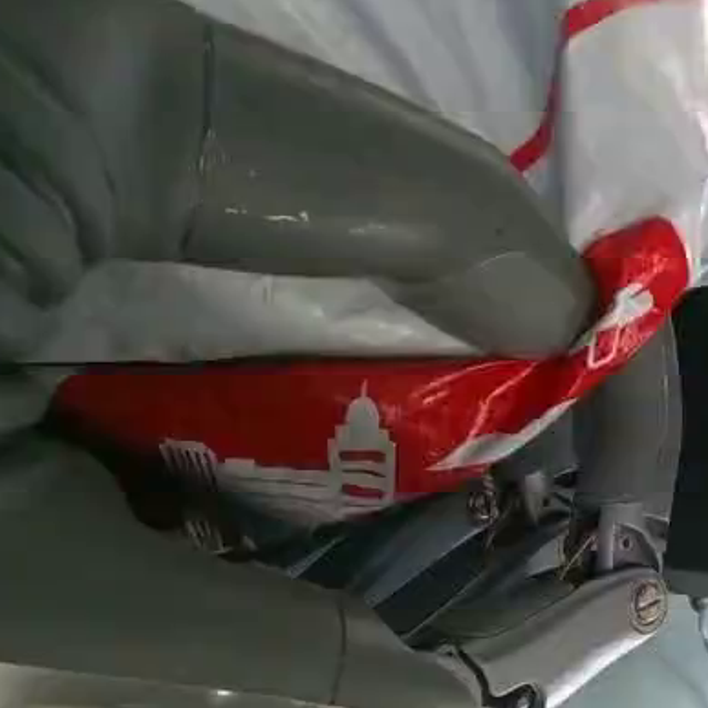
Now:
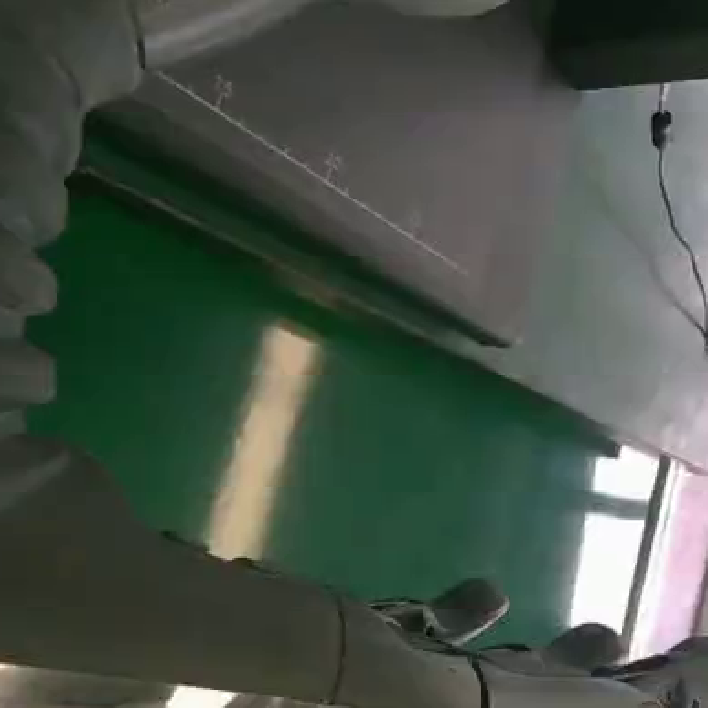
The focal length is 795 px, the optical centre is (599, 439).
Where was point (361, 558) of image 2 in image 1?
out of view
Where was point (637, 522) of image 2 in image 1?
out of view
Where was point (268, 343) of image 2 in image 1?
out of view
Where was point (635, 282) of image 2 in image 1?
out of view
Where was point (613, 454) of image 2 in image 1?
out of view
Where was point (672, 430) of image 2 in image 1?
out of view
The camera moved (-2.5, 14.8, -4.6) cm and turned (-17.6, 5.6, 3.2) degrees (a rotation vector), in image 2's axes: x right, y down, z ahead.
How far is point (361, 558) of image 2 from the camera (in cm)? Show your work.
Same point in image 1: out of view, so can't triangulate
Depth by eye ≈ 46.2 cm
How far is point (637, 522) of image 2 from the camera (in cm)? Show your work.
Same point in image 1: out of view, so can't triangulate
Depth by eye ≈ 76.1 cm
